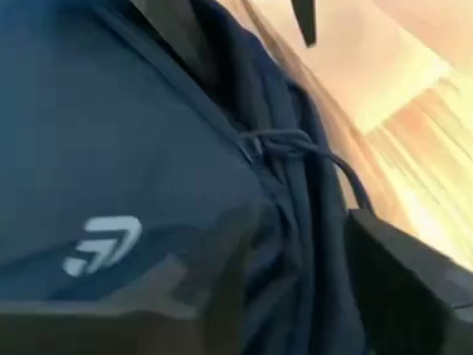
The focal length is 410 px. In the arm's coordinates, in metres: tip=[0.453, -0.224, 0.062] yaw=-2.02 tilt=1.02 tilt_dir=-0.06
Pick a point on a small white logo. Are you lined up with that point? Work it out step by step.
Small white logo: at (108, 248)
Going straight down, the gripper lands at: (378, 281)
Error right in the image ~ -0.080 m
Error up in the image ~ 0.009 m
Image right, in the arm's axes = (cos(yaw), sin(yaw)) = (cos(-2.02), sin(-2.02)) = (-0.434, -0.901)
Image up, in the arm's axes = (-sin(yaw), cos(yaw)) = (0.901, -0.434)
Move = error right * image right + error up * image up = -0.080 * (-0.434, -0.901) + 0.009 * (0.901, -0.434) = (0.043, 0.068) m
Target = tip + move = (0.453, -0.224) + (0.043, 0.068) = (0.496, -0.156) m
Distance to move = sqrt(0.043**2 + 0.068**2) = 0.080 m
Lined up (within 0.02 m)? 0.080 >= 0.02, so no
